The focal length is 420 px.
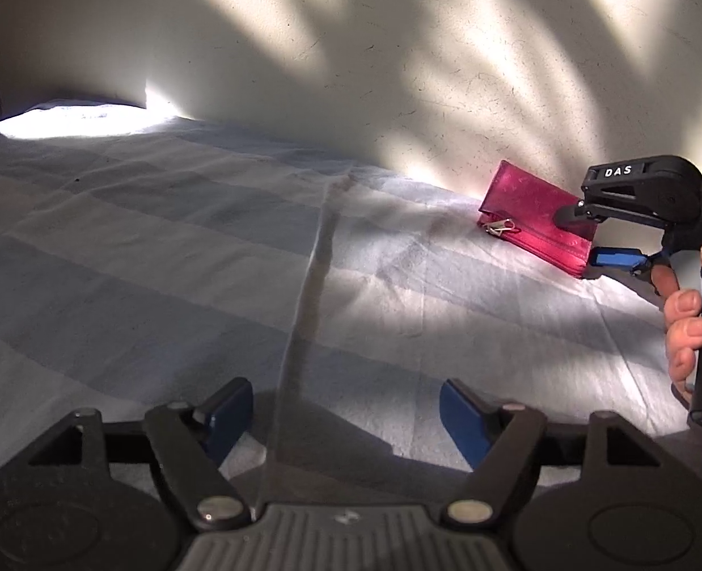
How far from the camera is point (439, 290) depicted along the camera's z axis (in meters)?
0.244

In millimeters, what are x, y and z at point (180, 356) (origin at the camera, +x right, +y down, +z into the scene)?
(-72, 30, 166)

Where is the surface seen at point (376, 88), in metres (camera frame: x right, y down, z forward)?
(0.023, -0.171, 0.341)

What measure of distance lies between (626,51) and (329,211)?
0.981ft

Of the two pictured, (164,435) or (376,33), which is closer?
(164,435)

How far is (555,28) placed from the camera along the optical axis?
0.906 ft

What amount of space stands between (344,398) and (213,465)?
102mm

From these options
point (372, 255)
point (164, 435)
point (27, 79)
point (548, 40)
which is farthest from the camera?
point (27, 79)

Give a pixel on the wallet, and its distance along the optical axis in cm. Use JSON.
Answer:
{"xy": [534, 218], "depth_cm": 31.1}

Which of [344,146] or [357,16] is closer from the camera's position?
[357,16]

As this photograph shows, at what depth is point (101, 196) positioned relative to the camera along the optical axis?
23.9 centimetres

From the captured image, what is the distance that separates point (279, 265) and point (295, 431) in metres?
0.100

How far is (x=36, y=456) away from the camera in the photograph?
0.065m

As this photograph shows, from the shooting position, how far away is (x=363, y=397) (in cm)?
17.4

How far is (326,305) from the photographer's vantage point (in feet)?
0.697

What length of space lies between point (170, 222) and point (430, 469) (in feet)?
0.639

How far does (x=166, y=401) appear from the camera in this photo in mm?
147

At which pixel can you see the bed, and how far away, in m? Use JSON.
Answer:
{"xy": [127, 263], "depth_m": 0.200}

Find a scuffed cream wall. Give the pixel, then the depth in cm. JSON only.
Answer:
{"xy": [355, 37], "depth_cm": 31.4}

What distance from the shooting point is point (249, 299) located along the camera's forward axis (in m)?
0.201
